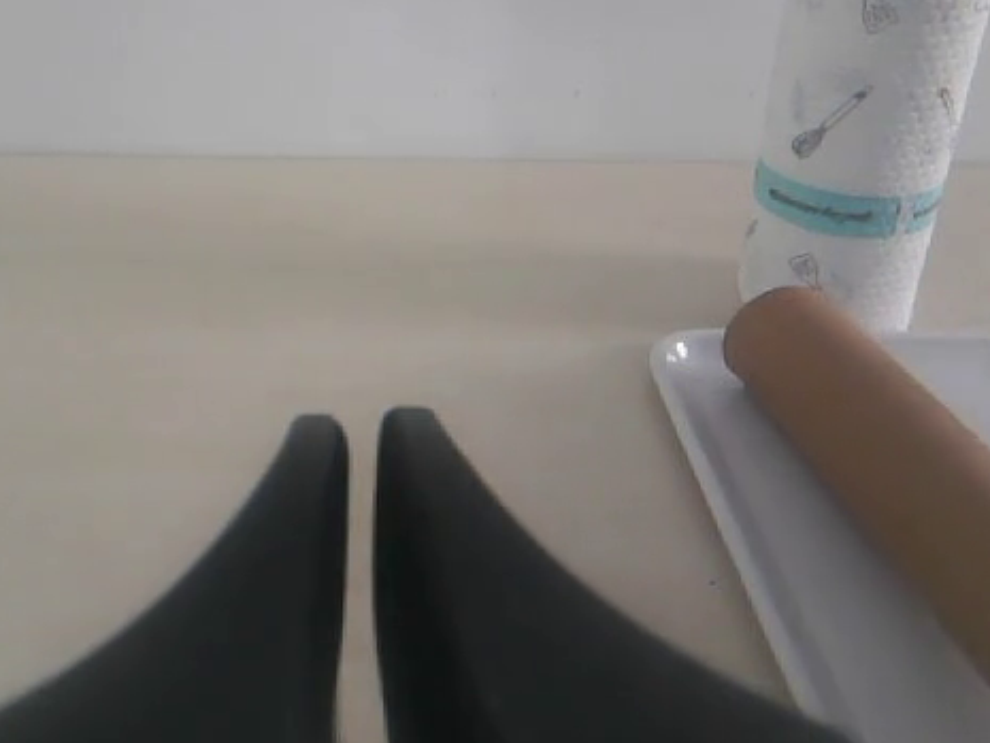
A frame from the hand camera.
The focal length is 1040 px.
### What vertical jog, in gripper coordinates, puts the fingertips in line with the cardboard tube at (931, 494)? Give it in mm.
Down 130 millimeters

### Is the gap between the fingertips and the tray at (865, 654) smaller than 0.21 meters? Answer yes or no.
No

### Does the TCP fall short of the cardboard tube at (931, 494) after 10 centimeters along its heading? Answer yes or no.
Yes

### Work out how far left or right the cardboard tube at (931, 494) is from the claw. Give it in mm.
Right 191 millimeters

